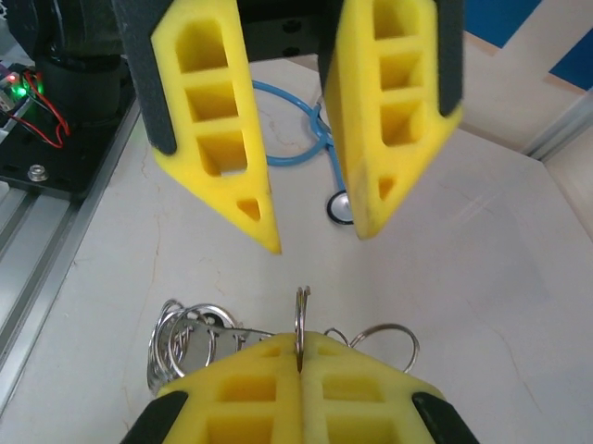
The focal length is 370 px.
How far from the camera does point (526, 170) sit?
665 mm

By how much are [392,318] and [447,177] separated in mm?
286

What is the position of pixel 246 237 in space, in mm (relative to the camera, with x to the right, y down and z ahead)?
(-43, 14, 328)

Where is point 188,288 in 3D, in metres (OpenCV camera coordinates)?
(-0.081, 0.051, 0.279)

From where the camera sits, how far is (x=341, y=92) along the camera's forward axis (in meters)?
0.10

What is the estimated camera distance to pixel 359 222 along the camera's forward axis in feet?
0.34

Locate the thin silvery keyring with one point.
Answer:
(301,310)

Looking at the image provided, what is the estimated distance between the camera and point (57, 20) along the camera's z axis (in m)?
0.23

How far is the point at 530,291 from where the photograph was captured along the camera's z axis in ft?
1.47

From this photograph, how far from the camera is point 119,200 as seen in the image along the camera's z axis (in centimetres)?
30.0

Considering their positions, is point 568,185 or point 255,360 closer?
point 255,360

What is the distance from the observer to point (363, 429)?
2.34 inches

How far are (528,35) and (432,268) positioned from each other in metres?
0.46

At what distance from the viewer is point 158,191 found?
1.054ft

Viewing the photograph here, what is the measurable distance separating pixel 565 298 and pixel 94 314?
53.8 centimetres

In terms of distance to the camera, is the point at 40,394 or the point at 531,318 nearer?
the point at 40,394

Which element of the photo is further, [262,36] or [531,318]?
[531,318]

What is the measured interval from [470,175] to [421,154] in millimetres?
540
